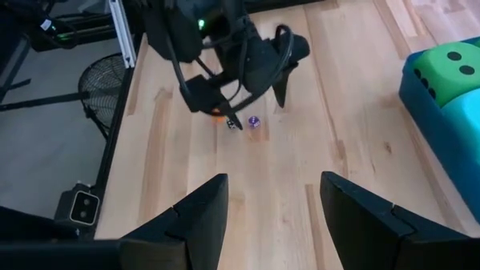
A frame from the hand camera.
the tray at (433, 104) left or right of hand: Right.
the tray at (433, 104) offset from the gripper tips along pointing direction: 23.7 cm.
